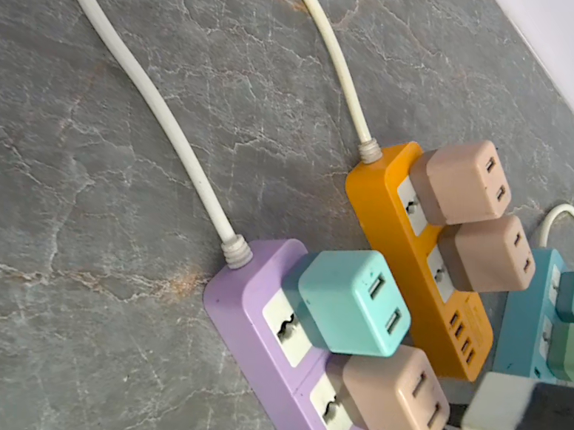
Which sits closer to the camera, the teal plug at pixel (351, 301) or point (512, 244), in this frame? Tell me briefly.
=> The teal plug at pixel (351, 301) is nearer.
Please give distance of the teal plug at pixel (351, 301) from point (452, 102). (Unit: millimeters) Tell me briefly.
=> About 276mm, straight-line.
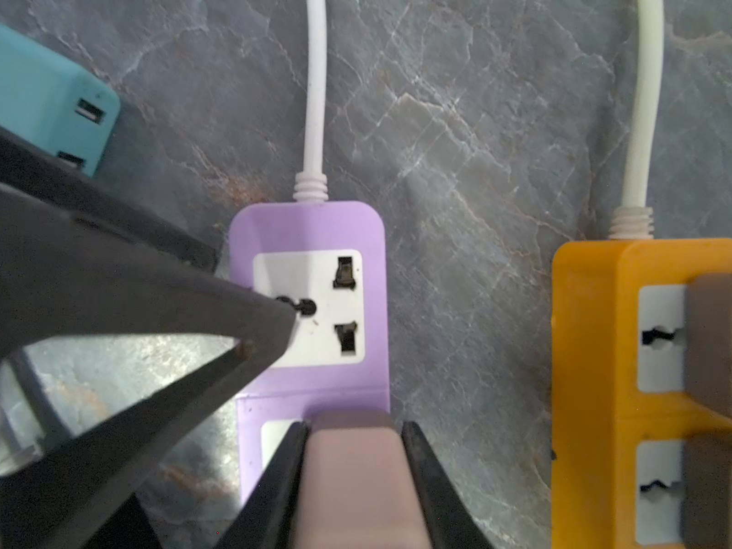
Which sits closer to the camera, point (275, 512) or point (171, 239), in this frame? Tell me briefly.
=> Point (275, 512) is nearer.
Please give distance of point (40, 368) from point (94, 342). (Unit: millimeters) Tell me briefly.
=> About 23mm, straight-line.
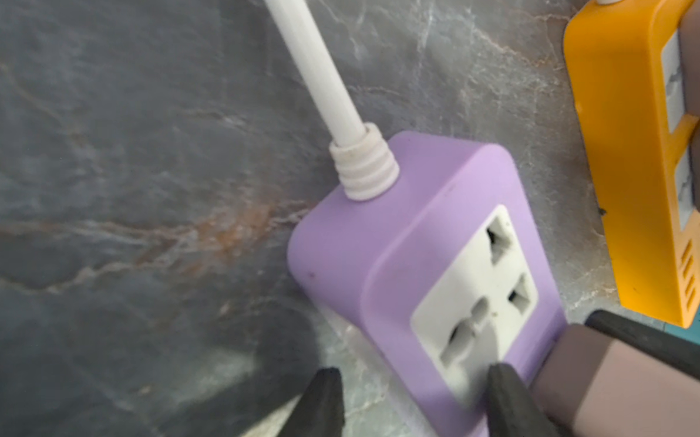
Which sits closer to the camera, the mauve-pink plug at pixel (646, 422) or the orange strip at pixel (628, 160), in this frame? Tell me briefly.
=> The mauve-pink plug is nearer.
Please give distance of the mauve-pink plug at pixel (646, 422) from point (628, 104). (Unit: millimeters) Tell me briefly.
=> About 102mm, straight-line.
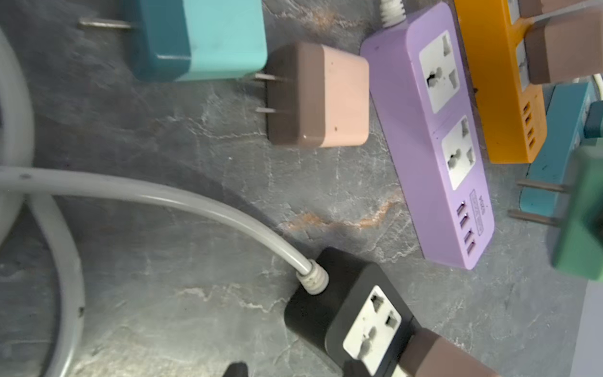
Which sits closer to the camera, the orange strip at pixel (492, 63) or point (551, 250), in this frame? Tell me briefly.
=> Point (551, 250) is nearer.
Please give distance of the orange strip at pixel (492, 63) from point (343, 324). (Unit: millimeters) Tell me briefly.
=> About 222mm, straight-line.
